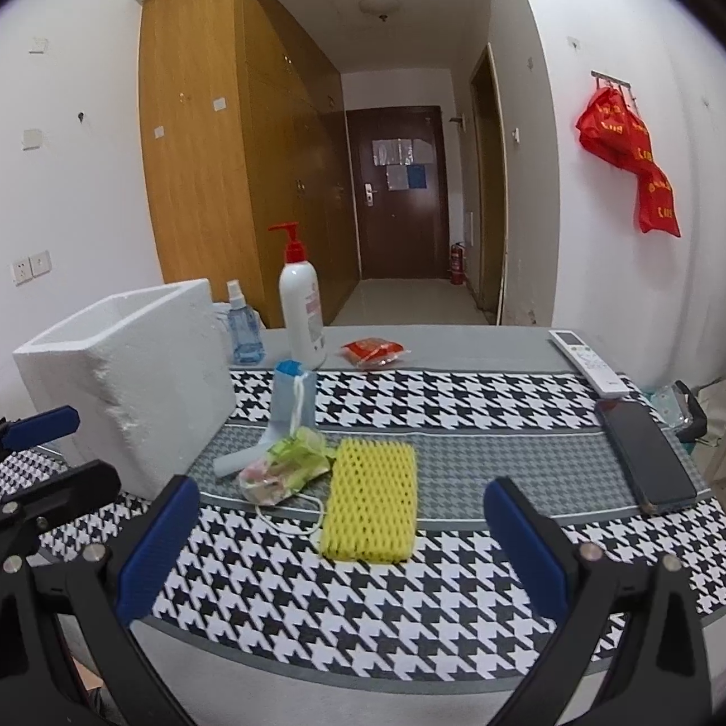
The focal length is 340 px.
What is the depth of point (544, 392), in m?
0.365
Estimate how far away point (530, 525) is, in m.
0.077
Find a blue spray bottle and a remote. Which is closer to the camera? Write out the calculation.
Blue spray bottle: pixel (249, 351), depth ≈ 50.7 cm
Remote: pixel (602, 376), depth ≈ 34.6 cm
Comparison: 34.6 < 50.7
Closer: remote
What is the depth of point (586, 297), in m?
1.110
